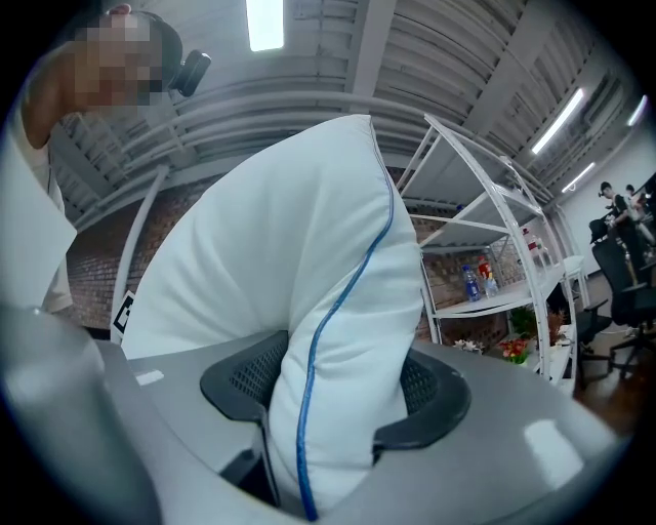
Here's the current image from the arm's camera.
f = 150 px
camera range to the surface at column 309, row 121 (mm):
1052
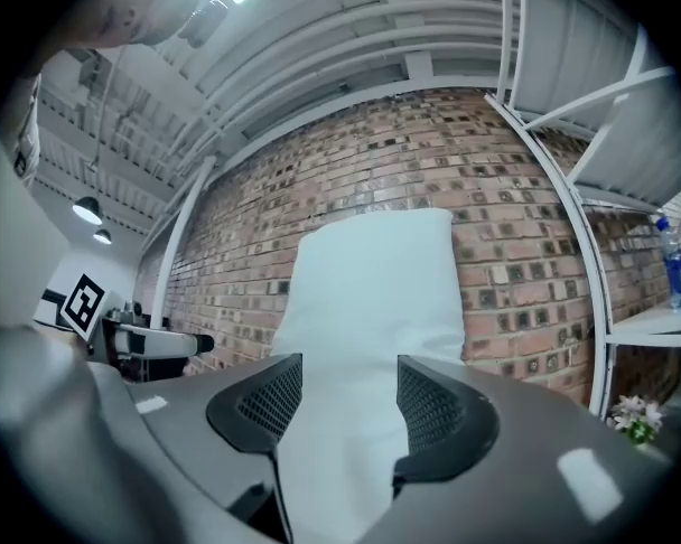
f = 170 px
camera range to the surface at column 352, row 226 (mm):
361
